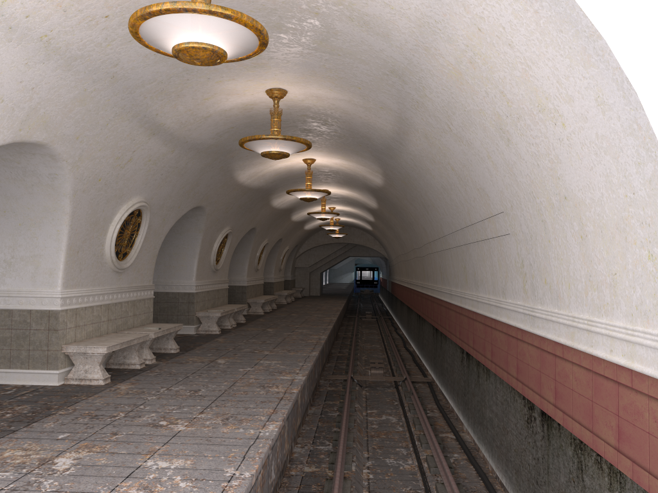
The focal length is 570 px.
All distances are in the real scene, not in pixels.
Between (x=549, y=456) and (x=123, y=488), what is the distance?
3.74 m

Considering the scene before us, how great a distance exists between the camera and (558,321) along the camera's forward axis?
4.69 metres

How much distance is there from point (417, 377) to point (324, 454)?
18.8ft

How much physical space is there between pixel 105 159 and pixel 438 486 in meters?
5.77

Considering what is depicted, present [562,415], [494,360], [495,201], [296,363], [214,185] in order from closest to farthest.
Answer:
[562,415] < [495,201] < [494,360] < [296,363] < [214,185]

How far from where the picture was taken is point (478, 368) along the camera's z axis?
8.55 m

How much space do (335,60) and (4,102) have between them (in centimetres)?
333

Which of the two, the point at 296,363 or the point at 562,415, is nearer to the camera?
the point at 562,415

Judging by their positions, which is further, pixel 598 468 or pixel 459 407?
pixel 459 407

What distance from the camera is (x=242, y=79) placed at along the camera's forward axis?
7.31 m

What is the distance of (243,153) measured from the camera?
35.9 ft

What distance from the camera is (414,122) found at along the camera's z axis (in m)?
7.01

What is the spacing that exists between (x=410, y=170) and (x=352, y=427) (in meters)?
4.34

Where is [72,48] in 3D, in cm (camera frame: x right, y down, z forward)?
(-236, -182, 523)

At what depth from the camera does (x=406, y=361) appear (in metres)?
16.2

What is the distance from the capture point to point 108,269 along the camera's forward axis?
28.8ft

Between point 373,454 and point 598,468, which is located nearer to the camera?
point 598,468

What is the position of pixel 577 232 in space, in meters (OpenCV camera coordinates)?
(1.82, -0.11, 4.16)

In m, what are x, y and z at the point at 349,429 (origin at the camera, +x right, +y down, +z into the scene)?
(0.34, 2.96, 9.22)

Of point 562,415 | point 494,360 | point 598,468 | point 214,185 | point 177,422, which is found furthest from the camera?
point 214,185

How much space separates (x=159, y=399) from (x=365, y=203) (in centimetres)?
1257

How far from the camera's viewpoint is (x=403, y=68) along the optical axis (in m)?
5.64

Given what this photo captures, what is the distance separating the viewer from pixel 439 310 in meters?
12.1
